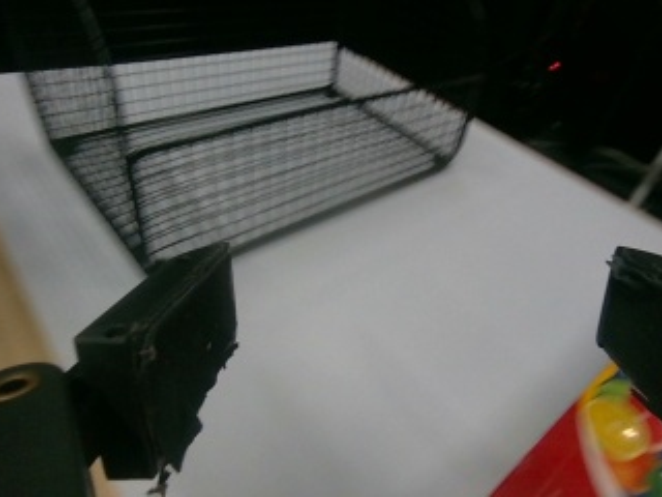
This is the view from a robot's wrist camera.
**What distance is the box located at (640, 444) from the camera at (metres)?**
0.192 metres

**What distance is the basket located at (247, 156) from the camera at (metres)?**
0.433 metres

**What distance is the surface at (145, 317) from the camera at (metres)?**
0.065 metres

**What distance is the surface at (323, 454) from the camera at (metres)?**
0.232 metres

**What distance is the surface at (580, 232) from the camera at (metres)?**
0.407 metres

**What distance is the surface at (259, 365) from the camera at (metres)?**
0.268 metres

